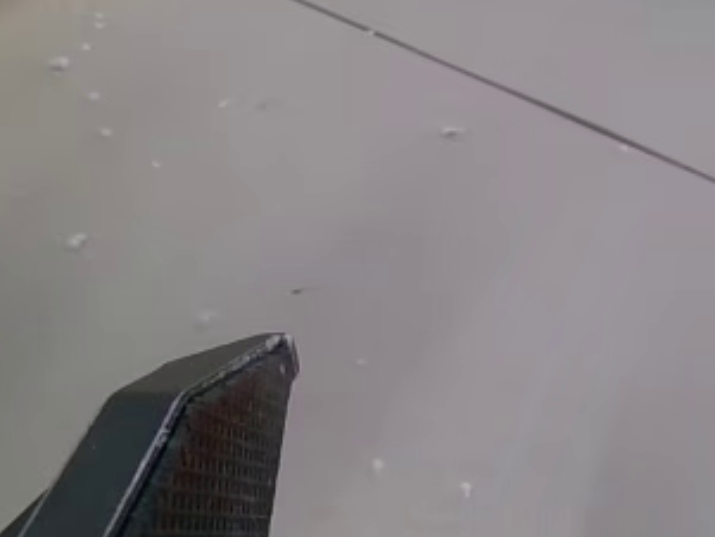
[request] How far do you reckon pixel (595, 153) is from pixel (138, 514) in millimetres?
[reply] 245 millimetres.
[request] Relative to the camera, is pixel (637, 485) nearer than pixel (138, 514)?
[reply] No.
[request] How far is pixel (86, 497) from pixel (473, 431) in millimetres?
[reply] 158 millimetres.
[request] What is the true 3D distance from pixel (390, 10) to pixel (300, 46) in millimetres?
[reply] 38 millimetres.
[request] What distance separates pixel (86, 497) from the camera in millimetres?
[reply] 67 millimetres.
